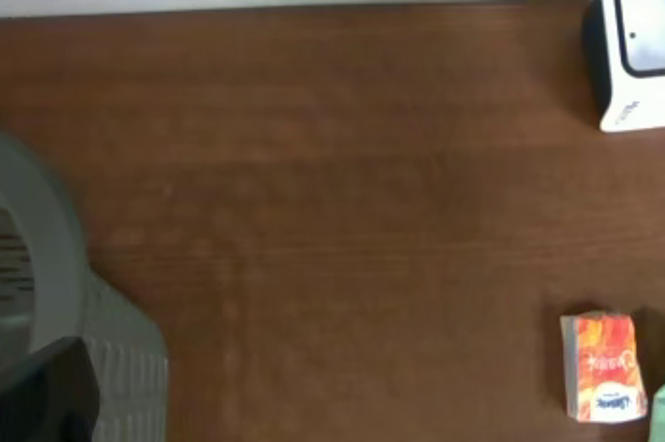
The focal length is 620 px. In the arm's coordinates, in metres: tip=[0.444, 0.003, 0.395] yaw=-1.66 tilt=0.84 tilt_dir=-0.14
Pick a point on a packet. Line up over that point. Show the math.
Packet: at (604, 387)
Where the gripper would land: (369, 388)
Offset right in the image ≈ 0.174 m
Offset up in the image ≈ 0.001 m
Image right, in the arm's axes = (cos(yaw), sin(yaw)) = (cos(-1.66), sin(-1.66)) = (-0.089, -0.996)
Image up, in the arm's axes = (-sin(yaw), cos(yaw)) = (0.996, -0.089)
Move = offset right × image right + offset up × image up = 0.174 × (-0.089, -0.996) + 0.001 × (0.996, -0.089) = (-0.014, -0.173) m
New position = tip + move = (0.444, 0.003) + (-0.014, -0.173) = (0.430, -0.170) m
Length of the move = √((-0.014)² + (-0.173)²) = 0.174 m
Already lined up (within 0.02 m)? 0.174 ≥ 0.02, so no
